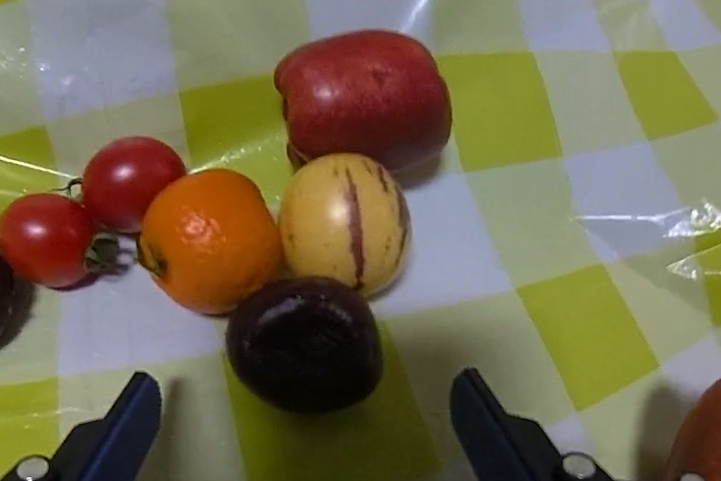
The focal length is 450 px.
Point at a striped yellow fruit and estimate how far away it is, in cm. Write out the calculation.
Location: (345, 220)
Edges: (282, 199), (408, 241)
Size in pixels = √((408 − 282)² + (241 − 199)²) = 133 px
Real size ≈ 4.0 cm
Distance = focal length × real size / size in pixels = 450 × 4.0 / 133 = 13.5 cm
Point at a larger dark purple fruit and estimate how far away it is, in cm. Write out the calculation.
Location: (304, 343)
Edges: (226, 351), (380, 341)
Size in pixels = √((380 − 226)² + (351 − 341)²) = 154 px
Real size ≈ 4.2 cm
Distance = focal length × real size / size in pixels = 450 × 4.2 / 154 = 12.3 cm
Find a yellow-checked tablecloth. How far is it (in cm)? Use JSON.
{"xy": [546, 112], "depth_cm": 18.2}
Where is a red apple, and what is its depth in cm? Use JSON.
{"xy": [367, 97], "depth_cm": 13.2}
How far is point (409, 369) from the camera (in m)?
0.139
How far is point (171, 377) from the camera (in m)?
0.133
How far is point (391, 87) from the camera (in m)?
0.133
